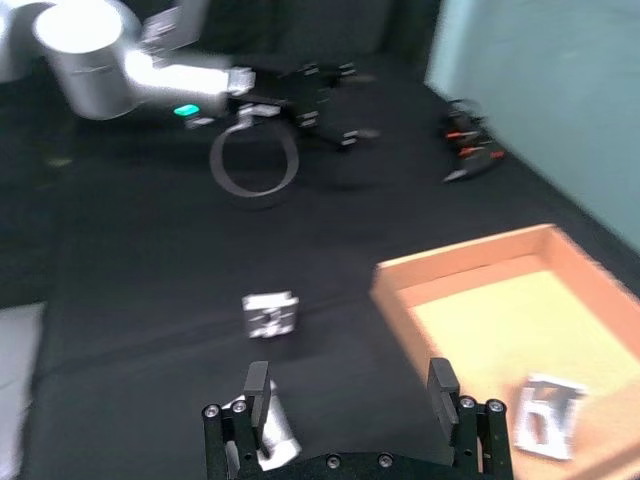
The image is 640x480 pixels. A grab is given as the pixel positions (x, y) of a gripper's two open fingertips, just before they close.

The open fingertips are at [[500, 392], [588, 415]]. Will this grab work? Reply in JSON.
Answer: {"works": true}

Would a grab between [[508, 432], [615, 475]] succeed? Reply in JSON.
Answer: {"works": false, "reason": "slips"}

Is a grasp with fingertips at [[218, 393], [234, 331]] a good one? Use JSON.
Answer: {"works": false, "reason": "finger_hits_object"}

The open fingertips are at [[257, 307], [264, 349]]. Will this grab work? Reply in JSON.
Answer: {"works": true}

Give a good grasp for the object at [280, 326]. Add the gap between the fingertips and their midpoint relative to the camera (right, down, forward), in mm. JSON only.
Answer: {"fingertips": [[233, 345], [304, 309]], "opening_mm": 65, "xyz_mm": [-39, 68, 314]}

